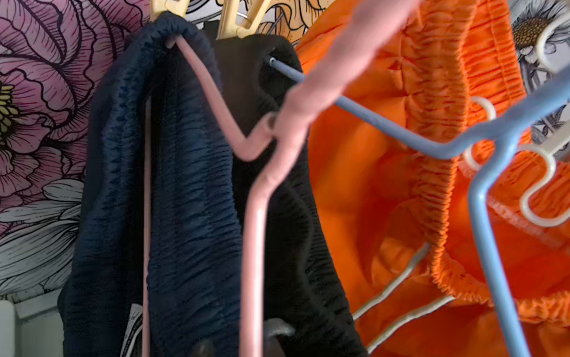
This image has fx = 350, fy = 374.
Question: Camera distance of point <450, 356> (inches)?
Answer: It's about 11.0 in away.

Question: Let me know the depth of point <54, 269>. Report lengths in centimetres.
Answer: It's 43.2 cm away.

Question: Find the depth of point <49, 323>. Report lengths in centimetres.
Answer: Around 42.8 cm.

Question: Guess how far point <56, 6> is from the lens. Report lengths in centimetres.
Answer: Approximately 22.6 cm.

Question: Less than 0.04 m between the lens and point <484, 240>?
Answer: nope

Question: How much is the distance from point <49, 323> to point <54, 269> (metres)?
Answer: Estimated: 0.064 m.

